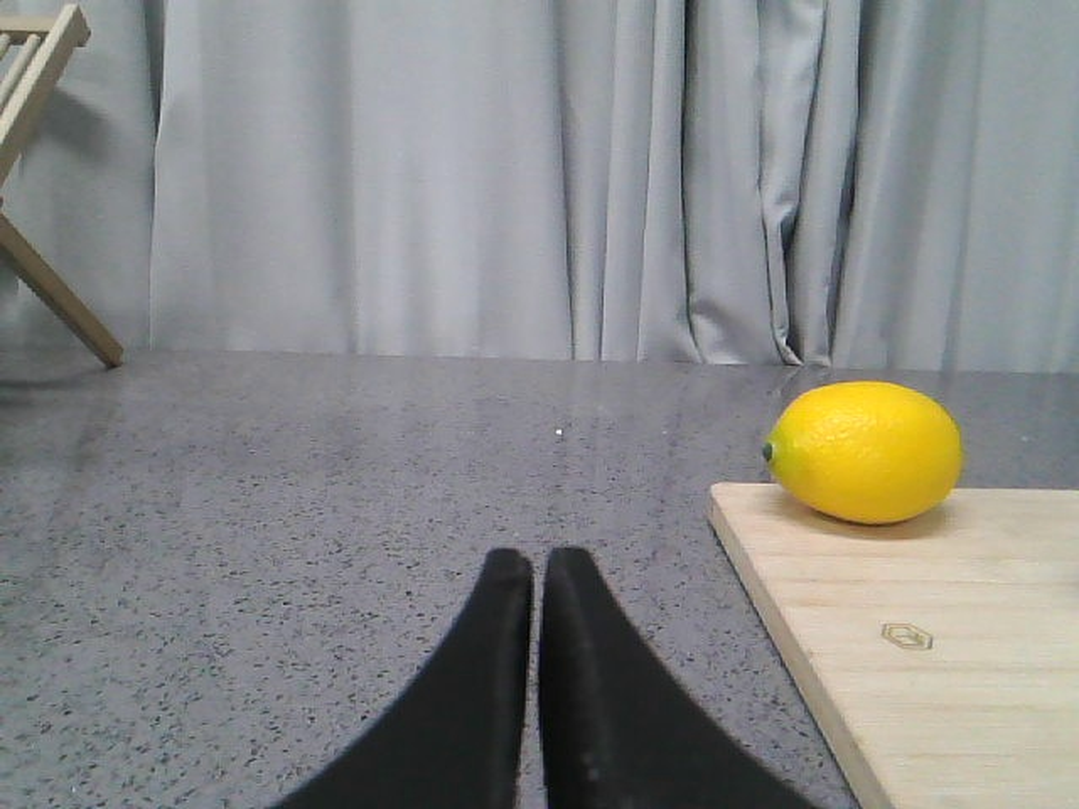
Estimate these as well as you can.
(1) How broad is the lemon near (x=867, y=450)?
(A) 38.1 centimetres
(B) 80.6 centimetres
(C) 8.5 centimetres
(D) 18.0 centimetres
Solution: (C)
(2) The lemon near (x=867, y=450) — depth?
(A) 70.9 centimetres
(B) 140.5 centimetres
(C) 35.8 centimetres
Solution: (C)
